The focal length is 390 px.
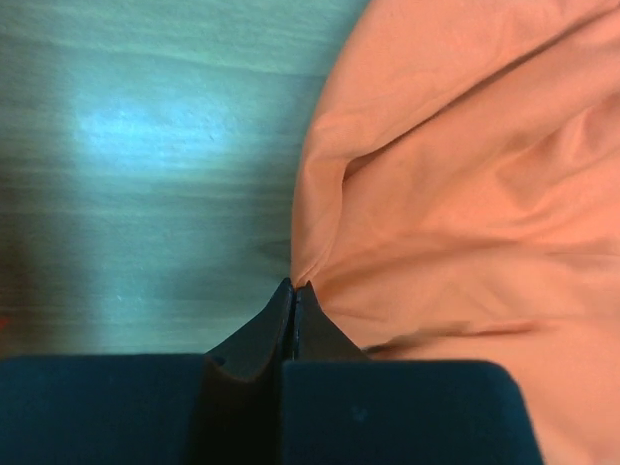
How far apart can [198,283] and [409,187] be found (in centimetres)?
10.8

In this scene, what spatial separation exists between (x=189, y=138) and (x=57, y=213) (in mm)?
63

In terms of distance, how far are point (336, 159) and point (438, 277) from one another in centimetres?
7.9

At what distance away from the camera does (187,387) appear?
34 mm

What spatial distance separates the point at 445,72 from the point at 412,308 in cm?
11.4

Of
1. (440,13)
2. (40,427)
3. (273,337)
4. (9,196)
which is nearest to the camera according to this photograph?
(40,427)

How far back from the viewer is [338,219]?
6.98 inches

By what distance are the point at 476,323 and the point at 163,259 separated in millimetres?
161

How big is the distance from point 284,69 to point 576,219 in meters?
0.175

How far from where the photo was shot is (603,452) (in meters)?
0.230

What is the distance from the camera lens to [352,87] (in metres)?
0.172

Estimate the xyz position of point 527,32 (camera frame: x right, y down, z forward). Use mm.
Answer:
(105, -96, 188)

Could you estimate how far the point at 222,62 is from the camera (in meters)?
0.167

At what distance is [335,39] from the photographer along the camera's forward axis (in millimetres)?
175

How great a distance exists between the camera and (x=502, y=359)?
21.0 cm

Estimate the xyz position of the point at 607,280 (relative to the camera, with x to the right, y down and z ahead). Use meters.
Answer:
(0.170, 0.027, 0.219)

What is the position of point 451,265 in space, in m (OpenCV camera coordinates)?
(0.071, 0.017, 0.196)

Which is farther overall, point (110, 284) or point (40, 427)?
point (110, 284)

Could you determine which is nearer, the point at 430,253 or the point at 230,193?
the point at 230,193

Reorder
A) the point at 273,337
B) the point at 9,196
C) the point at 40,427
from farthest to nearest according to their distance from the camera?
the point at 9,196, the point at 273,337, the point at 40,427

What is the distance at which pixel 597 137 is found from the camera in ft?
0.662

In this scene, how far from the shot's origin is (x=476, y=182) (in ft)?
0.643

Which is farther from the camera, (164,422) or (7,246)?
(7,246)
